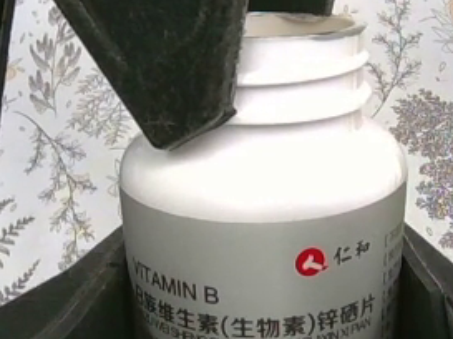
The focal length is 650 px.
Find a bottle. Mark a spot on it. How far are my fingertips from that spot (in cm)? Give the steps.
Where the fingertips would meet: at (270, 234), depth ≈ 14.9 cm
Bottle: at (266, 226), depth ≈ 9.4 cm
Forward = object depth - fingertip depth = 9.4 - 14.9 = -5.5 cm
Right of the fingertips ≈ 0.0 cm
Down from the fingertips ≈ -0.8 cm
Total distance = √(forward² + right² + down²) = √((-5.5)² + 0.0² + (-0.8)²) = 5.6 cm
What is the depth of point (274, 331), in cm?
9.9
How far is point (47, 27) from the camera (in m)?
0.471
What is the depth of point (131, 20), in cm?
9.0
